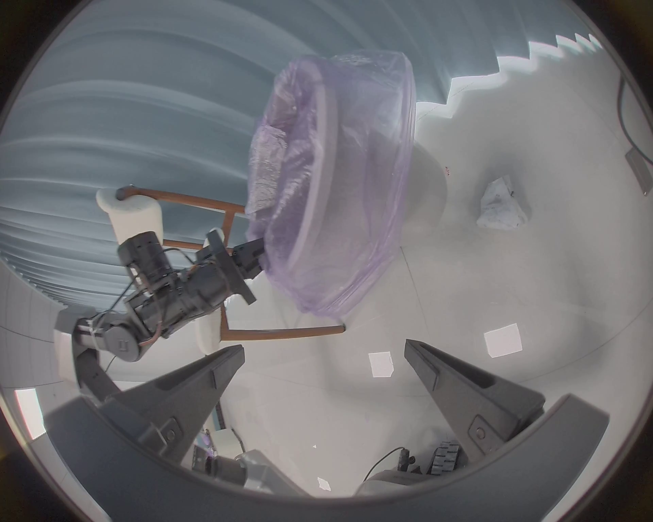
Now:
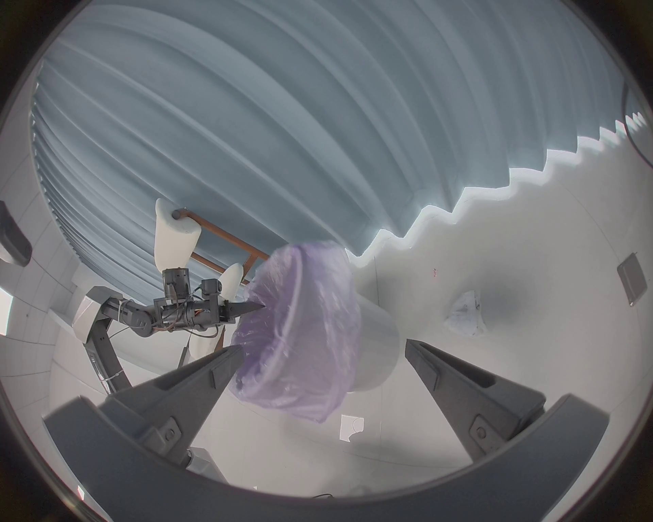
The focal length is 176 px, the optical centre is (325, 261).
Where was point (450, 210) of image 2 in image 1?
[444, 102]
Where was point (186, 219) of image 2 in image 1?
[136, 197]
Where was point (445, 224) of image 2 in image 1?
[441, 119]
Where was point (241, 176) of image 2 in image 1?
[186, 123]
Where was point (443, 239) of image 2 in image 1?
[445, 134]
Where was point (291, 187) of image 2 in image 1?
[249, 108]
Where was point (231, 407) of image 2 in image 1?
[268, 384]
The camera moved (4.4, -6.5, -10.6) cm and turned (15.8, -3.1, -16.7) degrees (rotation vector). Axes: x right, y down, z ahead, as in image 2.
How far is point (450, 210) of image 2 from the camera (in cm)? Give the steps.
Match in image 1: (444, 102)
Lens distortion: too large to triangulate
Estimated depth ≈ 53.5 cm
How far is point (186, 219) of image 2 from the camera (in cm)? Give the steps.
Match in image 1: (136, 197)
Lens distortion: too large to triangulate
Estimated depth ≈ 46.9 cm
